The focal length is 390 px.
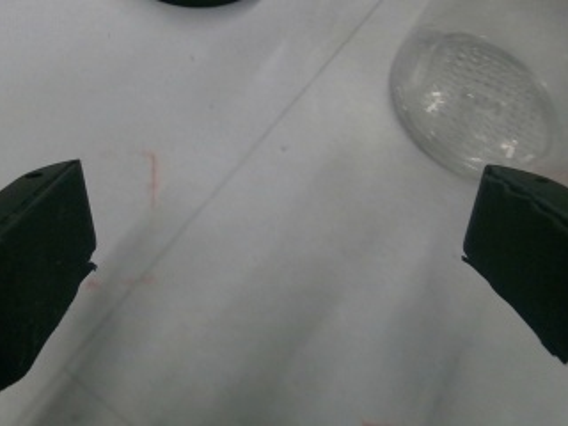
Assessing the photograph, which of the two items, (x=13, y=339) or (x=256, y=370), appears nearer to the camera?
(x=13, y=339)

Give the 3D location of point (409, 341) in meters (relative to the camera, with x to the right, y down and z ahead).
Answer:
(0.039, 0.041, 0.124)

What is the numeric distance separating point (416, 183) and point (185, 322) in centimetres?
9.3

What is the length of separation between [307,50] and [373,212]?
7.0 cm

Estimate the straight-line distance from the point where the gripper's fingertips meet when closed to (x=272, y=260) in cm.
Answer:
2.5

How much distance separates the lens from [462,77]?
0.537 ft

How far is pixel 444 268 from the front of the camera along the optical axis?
5.29 inches

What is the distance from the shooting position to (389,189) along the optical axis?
140 mm

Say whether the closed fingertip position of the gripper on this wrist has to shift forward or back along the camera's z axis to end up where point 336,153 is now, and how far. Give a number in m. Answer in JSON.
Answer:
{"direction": "forward", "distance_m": 0.033}

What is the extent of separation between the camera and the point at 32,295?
0.064m

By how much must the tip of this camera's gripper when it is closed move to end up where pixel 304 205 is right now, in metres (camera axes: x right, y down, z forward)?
(0.010, 0.002, 0.024)

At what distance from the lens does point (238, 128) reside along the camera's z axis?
136 millimetres

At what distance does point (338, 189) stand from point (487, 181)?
0.189ft

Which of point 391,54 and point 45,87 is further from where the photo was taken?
point 391,54

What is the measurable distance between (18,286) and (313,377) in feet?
0.275

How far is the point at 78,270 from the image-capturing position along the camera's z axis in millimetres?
76

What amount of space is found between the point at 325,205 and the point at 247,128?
0.039 m

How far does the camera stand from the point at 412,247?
135 millimetres

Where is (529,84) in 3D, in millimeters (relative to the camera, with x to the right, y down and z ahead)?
(103, -54, 170)

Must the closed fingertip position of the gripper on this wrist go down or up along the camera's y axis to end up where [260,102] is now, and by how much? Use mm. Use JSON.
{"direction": "up", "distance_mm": 36}

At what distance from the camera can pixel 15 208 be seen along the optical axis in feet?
0.203

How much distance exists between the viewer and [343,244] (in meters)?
0.130

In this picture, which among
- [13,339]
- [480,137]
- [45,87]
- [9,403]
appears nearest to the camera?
[13,339]

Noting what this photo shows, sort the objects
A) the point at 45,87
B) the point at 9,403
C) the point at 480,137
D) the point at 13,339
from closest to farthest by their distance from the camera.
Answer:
the point at 13,339, the point at 9,403, the point at 45,87, the point at 480,137

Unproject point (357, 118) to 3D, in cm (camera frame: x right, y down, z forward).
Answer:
(2.7, -3.6, 14.7)

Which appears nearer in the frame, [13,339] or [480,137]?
[13,339]

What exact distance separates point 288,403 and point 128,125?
10.2 centimetres
